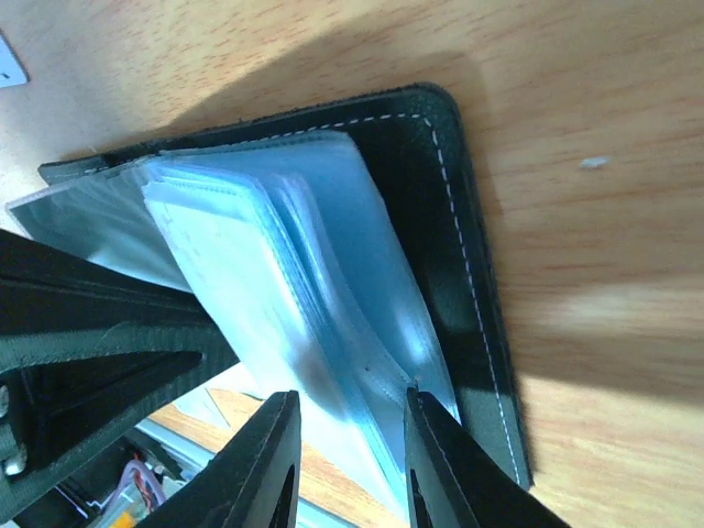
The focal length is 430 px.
I need the depth offset of pixel x=241, y=343 relative to pixel x=260, y=194, please.
=> Estimated 1.8 inches.
I'd like to know the distance between pixel x=216, y=153 and pixel x=471, y=37.
=> approx 2.2 inches
Based on this photo, what's the distance between pixel x=185, y=112 and pixel x=229, y=427?
=> Close to 7.9 inches.
What depth would a depth sensor at the camera report for pixel x=216, y=153?
=> Its depth is about 3.5 inches.
Can you tell how far pixel x=229, y=427 is from the camera?
=> Maybe 9.7 inches.
I want to know how far pixel x=471, y=37 is from the camera.
=> 2.2 inches, roughly.
Find the distance between pixel x=358, y=283 and the camera.
=> The depth is 3.1 inches.
Pixel x=185, y=112 is how far from the camera?
=> Its depth is about 3.9 inches.
